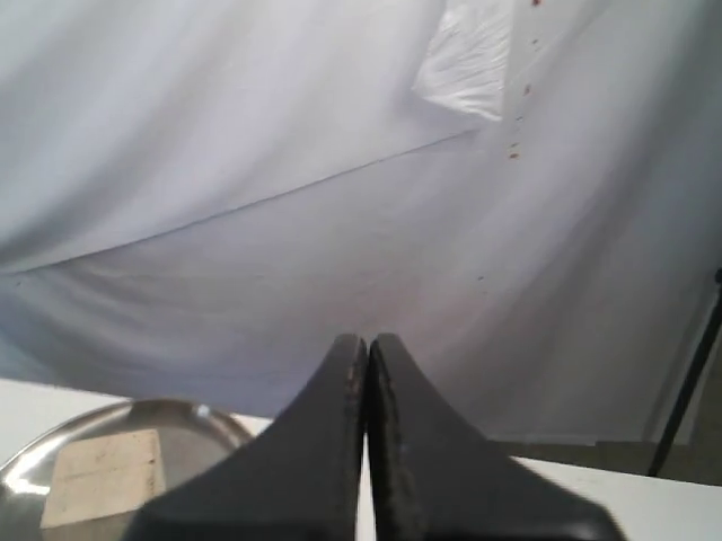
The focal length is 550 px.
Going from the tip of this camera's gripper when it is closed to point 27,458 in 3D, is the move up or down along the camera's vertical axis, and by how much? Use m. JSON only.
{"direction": "down", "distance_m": 0.173}

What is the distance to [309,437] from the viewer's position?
0.244 feet

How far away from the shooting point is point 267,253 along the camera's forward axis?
45.05 inches

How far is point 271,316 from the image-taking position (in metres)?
1.218

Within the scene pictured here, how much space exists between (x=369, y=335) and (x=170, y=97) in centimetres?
63.2

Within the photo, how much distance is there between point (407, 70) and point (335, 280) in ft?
1.484

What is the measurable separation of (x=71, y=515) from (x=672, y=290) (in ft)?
3.620

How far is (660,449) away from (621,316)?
361 mm

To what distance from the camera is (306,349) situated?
4.100ft

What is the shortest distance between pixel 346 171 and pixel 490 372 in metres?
0.574

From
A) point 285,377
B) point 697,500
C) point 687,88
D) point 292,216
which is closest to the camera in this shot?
point 697,500

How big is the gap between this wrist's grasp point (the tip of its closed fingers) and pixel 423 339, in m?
1.128

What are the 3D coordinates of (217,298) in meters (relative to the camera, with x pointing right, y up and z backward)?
(-0.310, -0.109, -1.207)

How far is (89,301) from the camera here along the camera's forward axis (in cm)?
122.8

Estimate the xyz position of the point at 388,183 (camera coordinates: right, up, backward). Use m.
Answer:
(0.054, 0.123, -1.055)

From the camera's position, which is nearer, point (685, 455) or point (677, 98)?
point (677, 98)

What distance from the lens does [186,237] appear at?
1.135m

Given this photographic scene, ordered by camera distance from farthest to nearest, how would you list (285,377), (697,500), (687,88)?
(285,377) > (687,88) > (697,500)

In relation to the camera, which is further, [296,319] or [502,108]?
[296,319]

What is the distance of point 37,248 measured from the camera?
1165 millimetres

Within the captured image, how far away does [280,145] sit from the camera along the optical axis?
1022mm

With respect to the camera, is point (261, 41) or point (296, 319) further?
point (296, 319)

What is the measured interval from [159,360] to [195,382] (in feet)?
0.313

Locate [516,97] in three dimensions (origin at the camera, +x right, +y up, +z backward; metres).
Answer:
(0.267, 0.258, -0.957)

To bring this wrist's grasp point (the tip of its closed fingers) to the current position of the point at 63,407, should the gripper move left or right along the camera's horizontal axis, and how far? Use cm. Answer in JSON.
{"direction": "left", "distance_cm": 33.5}

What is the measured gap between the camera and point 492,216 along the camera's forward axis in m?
1.075

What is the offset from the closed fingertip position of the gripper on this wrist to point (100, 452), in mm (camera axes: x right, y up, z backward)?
(-223, -141, -360)
